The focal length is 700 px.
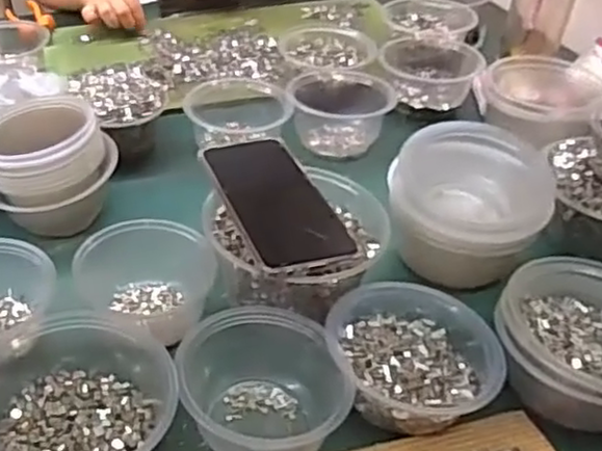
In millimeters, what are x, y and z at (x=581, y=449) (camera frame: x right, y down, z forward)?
(183, 152, 551)

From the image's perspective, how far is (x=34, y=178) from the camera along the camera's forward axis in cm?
61.2

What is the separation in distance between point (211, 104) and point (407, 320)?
1.123ft

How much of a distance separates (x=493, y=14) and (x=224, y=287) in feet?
2.240

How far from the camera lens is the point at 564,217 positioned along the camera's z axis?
67.8cm

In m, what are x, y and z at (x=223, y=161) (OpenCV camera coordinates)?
(-0.069, -0.056, 0.594)

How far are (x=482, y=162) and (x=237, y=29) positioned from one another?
49.2cm

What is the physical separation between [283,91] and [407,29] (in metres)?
0.249

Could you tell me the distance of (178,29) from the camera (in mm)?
1007

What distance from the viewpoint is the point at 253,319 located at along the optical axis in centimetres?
50.2

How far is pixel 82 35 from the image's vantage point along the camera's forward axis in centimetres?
95.6

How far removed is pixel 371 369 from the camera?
0.516m

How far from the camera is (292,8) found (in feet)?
3.482

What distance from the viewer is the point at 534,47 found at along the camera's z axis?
93.7 centimetres

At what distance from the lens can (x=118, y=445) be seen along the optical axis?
1.512 ft

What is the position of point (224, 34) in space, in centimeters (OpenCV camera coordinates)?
(-11.3, -27.7, 99.5)
